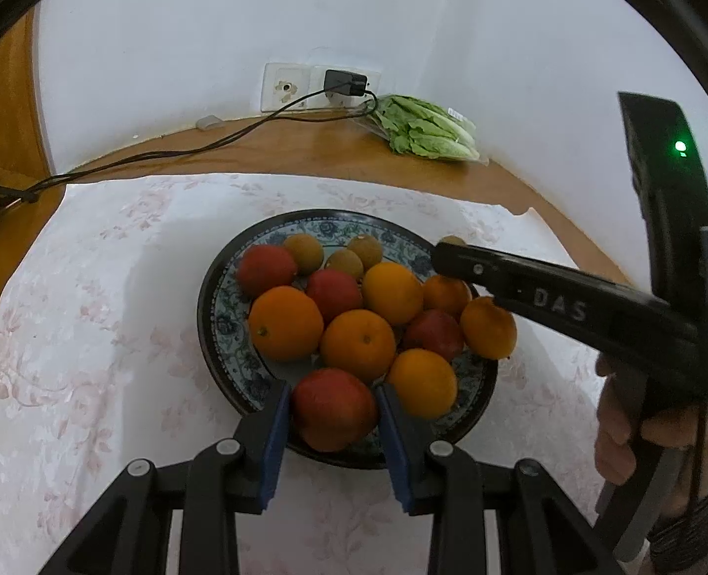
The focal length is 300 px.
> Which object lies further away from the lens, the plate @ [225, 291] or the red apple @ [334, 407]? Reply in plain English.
The plate, it's more distant.
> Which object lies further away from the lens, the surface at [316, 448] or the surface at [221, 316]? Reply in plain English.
The surface at [221, 316], it's more distant.
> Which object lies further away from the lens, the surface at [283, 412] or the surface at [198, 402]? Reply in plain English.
The surface at [198, 402], it's more distant.
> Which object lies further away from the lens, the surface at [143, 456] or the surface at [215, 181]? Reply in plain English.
The surface at [215, 181], it's more distant.
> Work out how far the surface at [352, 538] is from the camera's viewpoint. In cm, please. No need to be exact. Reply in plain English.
About 10 centimetres.
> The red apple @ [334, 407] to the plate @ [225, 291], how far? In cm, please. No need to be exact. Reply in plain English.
Around 9 centimetres, point to point.
